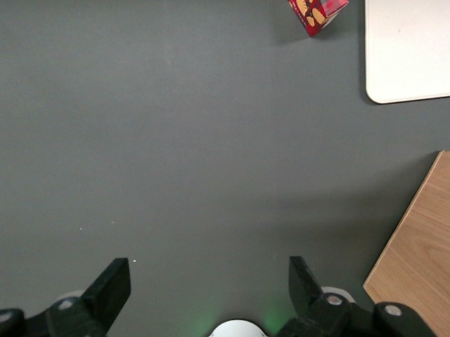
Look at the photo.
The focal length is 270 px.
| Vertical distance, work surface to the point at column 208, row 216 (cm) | 0.0 |
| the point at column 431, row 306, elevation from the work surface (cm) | 18.1 |
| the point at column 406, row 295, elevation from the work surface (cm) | 13.1 |
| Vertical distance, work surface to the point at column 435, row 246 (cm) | 12.3 |
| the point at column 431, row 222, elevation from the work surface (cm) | 8.6 |
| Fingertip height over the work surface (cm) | 44.5 |
